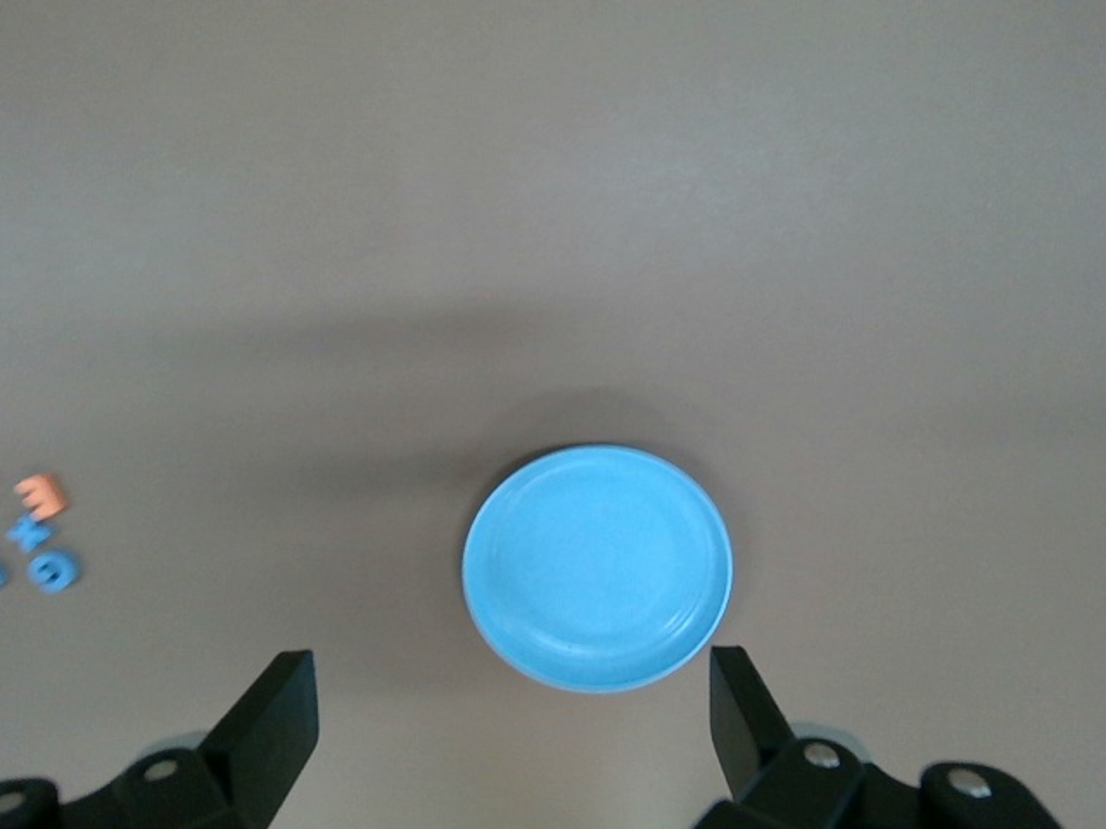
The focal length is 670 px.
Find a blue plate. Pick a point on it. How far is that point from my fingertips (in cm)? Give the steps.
Where the fingertips would meet: pixel (512, 660), depth ≈ 16.4 cm
Blue plate: pixel (597, 565), depth ≈ 51.1 cm
Ahead = object depth - fingertip depth = 51.1 - 16.4 = 34.7 cm
Right of the fingertips ≈ 4.1 cm
Down from the fingertips ≈ 5.4 cm
Distance = sqrt(ahead^2 + right^2 + down^2) = sqrt(34.7^2 + 4.1^2 + 5.4^2) = 35.4 cm
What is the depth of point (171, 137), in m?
0.449
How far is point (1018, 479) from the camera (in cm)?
49.0
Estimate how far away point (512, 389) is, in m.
0.485
